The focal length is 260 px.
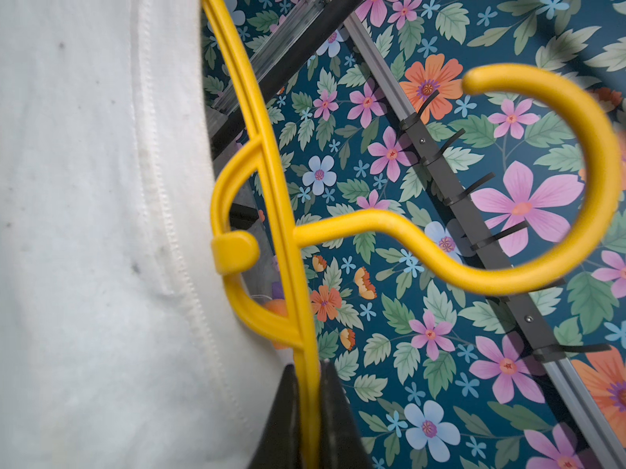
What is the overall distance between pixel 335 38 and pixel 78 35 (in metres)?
0.653

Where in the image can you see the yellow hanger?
[341, 227]

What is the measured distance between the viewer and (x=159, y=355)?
73 mm

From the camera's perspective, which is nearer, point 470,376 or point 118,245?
point 118,245

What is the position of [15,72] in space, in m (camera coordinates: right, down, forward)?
(-0.090, -0.045, 0.075)

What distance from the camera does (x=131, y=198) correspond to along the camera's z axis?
7.1cm

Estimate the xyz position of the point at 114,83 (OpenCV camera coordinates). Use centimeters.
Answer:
(-5.8, -4.1, 7.3)

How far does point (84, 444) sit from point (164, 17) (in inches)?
4.59

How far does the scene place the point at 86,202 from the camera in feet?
0.237

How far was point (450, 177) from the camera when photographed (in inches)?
16.75

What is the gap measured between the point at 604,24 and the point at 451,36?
7.63 inches

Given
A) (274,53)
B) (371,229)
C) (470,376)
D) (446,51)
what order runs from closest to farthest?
(371,229) < (470,376) < (446,51) < (274,53)

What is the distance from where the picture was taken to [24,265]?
0.073 meters

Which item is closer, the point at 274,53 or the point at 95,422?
the point at 95,422

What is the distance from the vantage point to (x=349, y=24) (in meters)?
0.567

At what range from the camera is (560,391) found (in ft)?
1.132

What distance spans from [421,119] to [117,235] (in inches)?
19.36

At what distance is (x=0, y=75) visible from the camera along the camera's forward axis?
0.075 m
